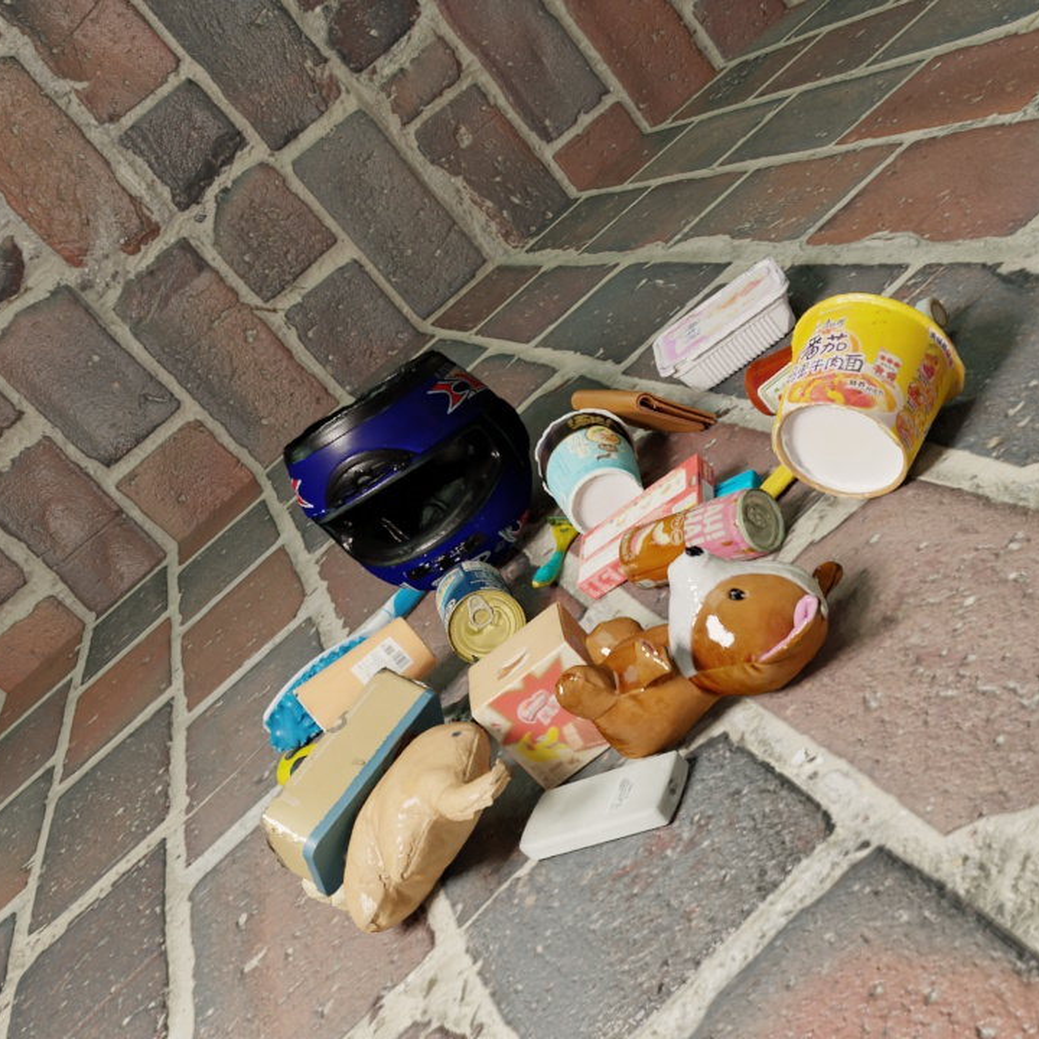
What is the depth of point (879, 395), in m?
0.988
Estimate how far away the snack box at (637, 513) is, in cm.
122.9
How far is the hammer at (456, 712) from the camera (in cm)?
128.0
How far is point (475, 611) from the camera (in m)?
1.269
